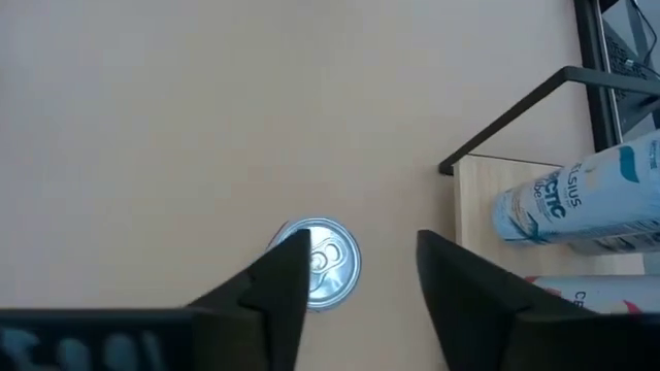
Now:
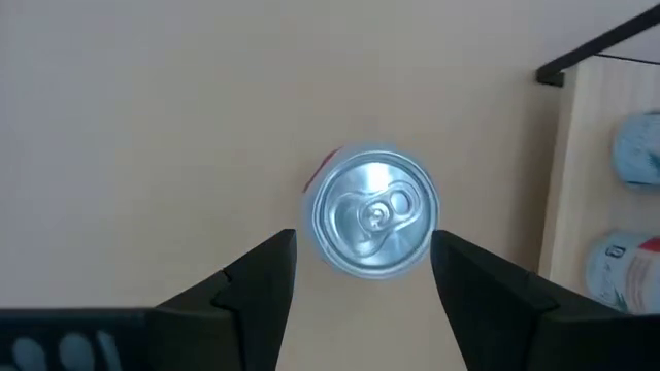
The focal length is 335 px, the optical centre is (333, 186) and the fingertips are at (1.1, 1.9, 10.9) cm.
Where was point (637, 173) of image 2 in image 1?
[507, 232]
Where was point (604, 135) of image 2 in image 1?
[485, 209]
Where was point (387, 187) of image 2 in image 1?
[322, 242]
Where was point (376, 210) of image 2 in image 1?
[316, 258]
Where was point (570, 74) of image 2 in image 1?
[456, 167]
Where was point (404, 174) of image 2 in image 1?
[334, 233]
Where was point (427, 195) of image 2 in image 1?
[350, 246]
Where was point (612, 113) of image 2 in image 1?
[487, 194]
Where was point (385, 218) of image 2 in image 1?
[322, 263]
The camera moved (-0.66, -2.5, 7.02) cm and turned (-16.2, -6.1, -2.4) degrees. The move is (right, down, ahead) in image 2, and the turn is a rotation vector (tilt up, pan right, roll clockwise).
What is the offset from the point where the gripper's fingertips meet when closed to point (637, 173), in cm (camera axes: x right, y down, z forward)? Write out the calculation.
In image 1: (507, 232)
Lens distortion: small
Without the rotation = (507, 232) rotated by (16.2, 6.1, 2.4) degrees = (555, 145)
Disparity in x = 555 - 637 = -82 px
Pixels from centre = 555 - 333 = 222 px
Depth = (focal length * move right - pixels from centre * move ahead) / disparity = (335 * (-0.66) - 222 * 7.02) / (-82) = (-221.1 - 1558.44) / (-82) = -1779.54 / (-82) = 21.7 cm
Right of the camera ≈ 20.0 cm
Down from the camera ≈ -0.9 cm
From the fingertips = (right, down, depth) - fingertips = (20.0, -0.9, 21.7) - (1.1, 1.9, 10.9) = (18.9, -2.8, 10.8) cm
Would closing now pinch that exact spot? no
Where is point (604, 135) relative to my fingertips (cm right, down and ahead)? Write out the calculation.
In image 1: (485, 209)
Lens distortion: small
Without the rotation = (485, 209) rotated by (16.2, 6.1, 2.4) degrees = (535, 119)
Disparity in x = 535 - 604 = -69 px
Pixels from centre = 535 - 333 = 202 px
Depth = (focal length * move right - pixels from centre * move ahead) / disparity = (335 * (-0.66) - 202 * 7.02) / (-69) = (-221.1 - 1418.04) / (-69) = -1639.14 / (-69) = 23.8 cm
Right of the camera ≈ 19.6 cm
Down from the camera ≈ -3.7 cm
From the fingertips = (right, down, depth) - fingertips = (19.6, -3.7, 23.8) - (1.1, 1.9, 10.9) = (18.5, -5.6, 12.9) cm
Would closing now pinch that exact spot? no
